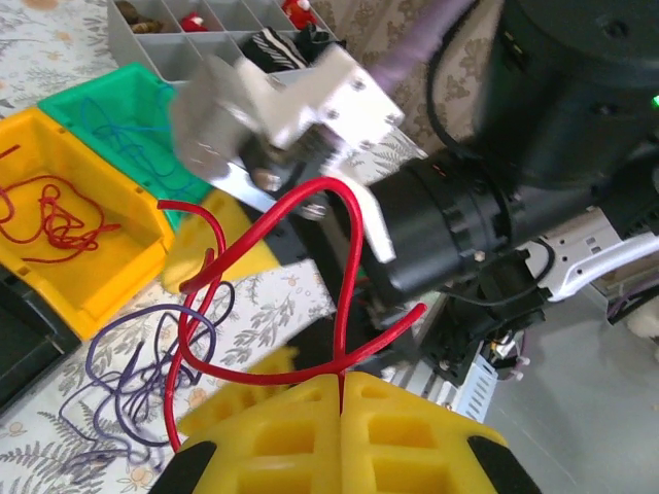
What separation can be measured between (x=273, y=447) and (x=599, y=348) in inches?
30.04

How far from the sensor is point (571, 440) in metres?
0.541

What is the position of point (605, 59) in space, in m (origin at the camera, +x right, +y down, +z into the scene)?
(0.065, -0.045, 0.095)

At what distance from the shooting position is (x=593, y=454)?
1.787 ft

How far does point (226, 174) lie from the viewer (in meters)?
0.108

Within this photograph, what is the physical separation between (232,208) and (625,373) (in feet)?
2.473

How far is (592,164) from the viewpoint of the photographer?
0.126m

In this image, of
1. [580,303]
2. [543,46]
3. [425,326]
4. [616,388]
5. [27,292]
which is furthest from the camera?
[580,303]

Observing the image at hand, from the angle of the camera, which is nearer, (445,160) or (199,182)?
(445,160)

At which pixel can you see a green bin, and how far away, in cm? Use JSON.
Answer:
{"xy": [113, 113], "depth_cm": 44.7}

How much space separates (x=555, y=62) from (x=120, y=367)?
391 mm

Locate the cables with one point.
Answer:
(196,340)

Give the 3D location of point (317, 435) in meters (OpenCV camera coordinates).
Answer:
(-0.003, 0.031, 0.066)

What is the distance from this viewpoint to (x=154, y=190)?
1.216ft

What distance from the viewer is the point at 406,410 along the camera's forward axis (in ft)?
0.239

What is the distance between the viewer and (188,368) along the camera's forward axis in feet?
1.262

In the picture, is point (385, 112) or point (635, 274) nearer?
point (385, 112)

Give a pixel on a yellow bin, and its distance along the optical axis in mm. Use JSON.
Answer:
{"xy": [92, 278], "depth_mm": 382}

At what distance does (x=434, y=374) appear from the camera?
50.7 cm

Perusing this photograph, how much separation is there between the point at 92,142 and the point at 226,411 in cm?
33.1
